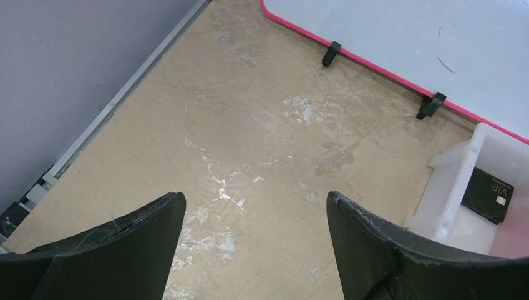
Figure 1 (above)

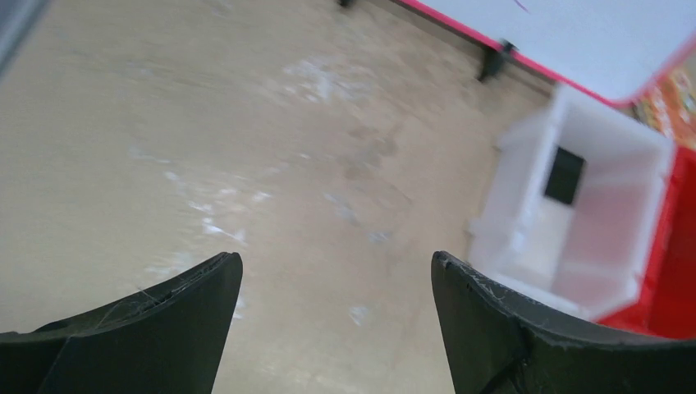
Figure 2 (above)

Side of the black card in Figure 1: right.
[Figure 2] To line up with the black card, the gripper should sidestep right.
